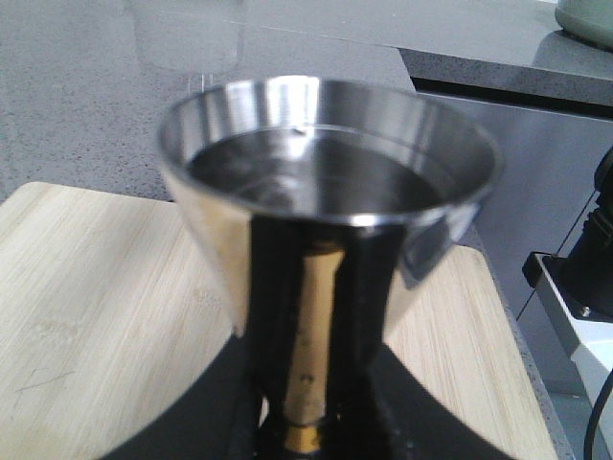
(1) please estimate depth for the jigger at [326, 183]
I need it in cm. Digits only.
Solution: 10.9
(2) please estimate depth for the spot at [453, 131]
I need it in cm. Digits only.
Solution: 9.7
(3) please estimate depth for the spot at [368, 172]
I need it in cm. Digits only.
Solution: 10.8
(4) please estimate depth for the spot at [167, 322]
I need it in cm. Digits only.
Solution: 21.7
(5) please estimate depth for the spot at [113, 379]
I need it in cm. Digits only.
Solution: 19.1
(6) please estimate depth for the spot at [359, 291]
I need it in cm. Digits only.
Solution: 6.8
